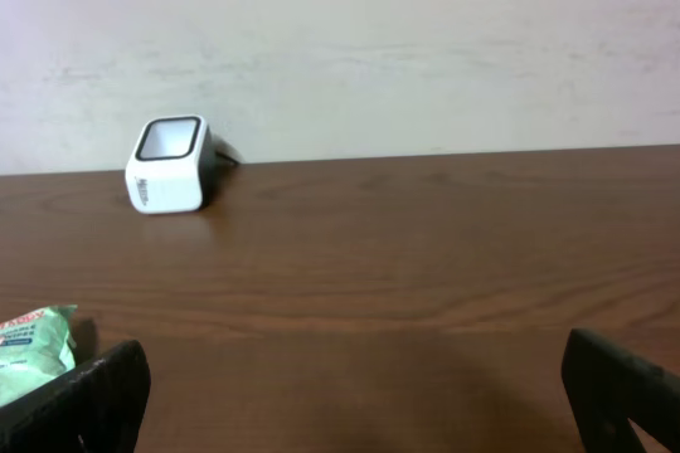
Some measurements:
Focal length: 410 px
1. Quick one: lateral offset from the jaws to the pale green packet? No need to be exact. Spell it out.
Left twenty-three centimetres.
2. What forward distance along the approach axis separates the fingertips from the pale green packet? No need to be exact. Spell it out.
Fourteen centimetres.
